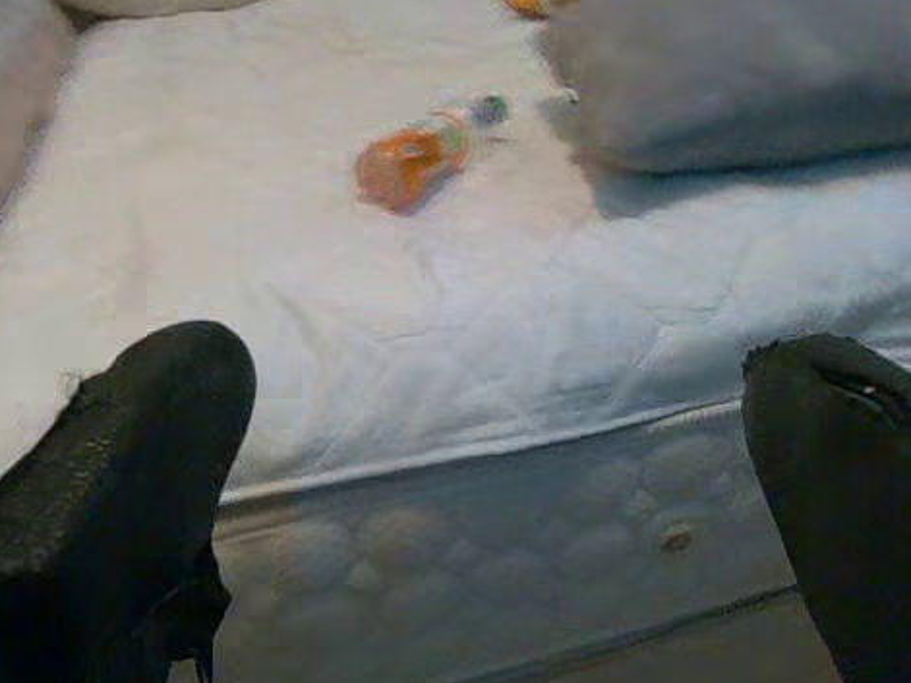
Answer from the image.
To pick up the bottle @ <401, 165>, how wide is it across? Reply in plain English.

A grasp on the bottle @ <401, 165> requires a jaw opening of about 50 mm.

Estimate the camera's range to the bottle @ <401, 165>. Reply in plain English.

The bottle @ <401, 165> lies at roughly 628 mm from the camera.

